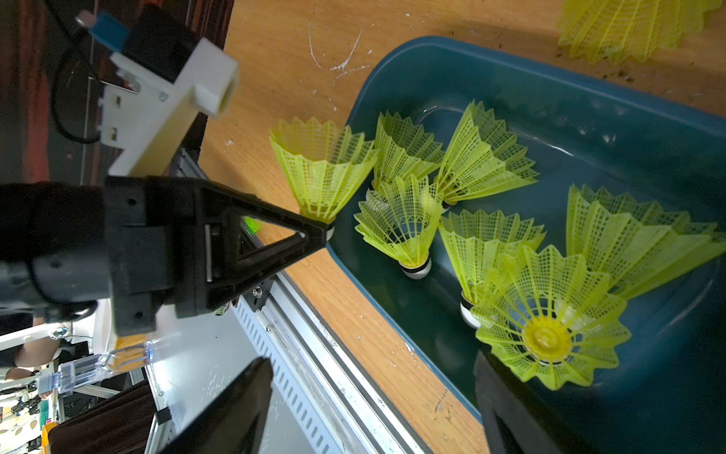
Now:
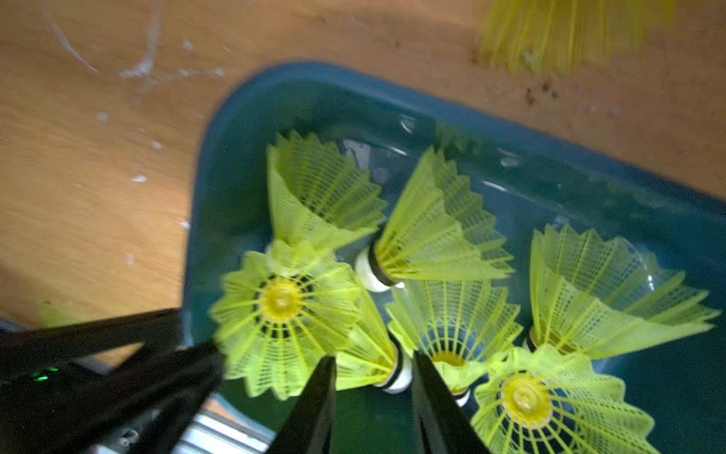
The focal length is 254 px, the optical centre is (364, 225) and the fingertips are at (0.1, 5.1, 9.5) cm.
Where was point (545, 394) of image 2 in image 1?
[566, 336]
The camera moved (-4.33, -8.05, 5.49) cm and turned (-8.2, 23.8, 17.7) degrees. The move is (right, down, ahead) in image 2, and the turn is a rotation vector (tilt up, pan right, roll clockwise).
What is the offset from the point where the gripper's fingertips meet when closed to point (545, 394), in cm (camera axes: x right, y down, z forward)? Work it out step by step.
Same point in image 1: (566, 336)
Lens distortion: small
Without the rotation = (566, 336) rotated by (8.2, -23.8, -17.7) degrees = (441, 241)
Parallax in y = 241 - 394 = -153 px
Pixels from centre = 241 - 225 = 16 px
Depth = (focal length * move down - pixels from centre * move ahead) / parallax = (254 * (-8.05) - 16 * 5.49) / (-153) = (-2044.7 - 87.84) / (-153) = -2132.54 / (-153) = 13.9 cm
Right of the camera ~ 9.9 cm
Down from the camera ~ 8.6 cm
Offset = (right, down, depth) - fingertips = (9.9, 8.6, 13.9) - (0.1, 5.1, 9.5) = (9.8, 3.5, 4.4) cm
Between the fingers? no
